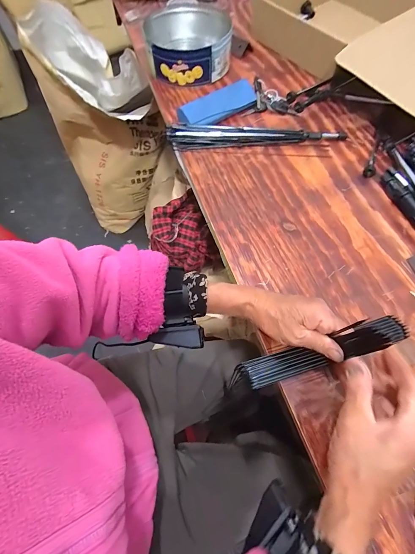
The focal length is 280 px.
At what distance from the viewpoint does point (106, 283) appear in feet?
1.078

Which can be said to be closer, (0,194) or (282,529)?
(282,529)

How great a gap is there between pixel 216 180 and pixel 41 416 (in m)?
0.435

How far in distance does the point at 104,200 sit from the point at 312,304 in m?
1.212

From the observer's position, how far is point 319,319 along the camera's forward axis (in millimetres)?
326

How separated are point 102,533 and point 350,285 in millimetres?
403

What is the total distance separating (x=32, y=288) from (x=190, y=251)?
0.447 m

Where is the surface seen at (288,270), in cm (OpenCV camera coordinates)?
(12.3, -1.1, 43.4)

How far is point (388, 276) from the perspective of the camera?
431 millimetres

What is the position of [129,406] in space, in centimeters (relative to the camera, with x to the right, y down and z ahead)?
(-11.9, 19.7, 43.3)

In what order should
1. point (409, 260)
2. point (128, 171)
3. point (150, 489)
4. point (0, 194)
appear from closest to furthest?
point (150, 489) → point (409, 260) → point (128, 171) → point (0, 194)

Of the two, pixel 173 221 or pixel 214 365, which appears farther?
pixel 173 221

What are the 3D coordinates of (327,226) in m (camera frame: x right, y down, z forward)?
(0.199, -0.084, 0.472)

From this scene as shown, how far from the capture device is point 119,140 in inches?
44.95

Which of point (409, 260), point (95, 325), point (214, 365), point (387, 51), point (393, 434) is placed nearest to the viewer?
point (393, 434)

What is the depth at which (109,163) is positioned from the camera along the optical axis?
120.6cm

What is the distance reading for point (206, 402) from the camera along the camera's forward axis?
1.950ft

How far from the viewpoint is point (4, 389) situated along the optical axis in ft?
0.677

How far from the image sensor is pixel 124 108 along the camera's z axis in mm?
1029

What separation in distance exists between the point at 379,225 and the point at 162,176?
0.837m

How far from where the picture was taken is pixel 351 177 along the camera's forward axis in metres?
0.523

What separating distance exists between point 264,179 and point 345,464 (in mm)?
438

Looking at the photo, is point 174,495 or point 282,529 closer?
point 282,529
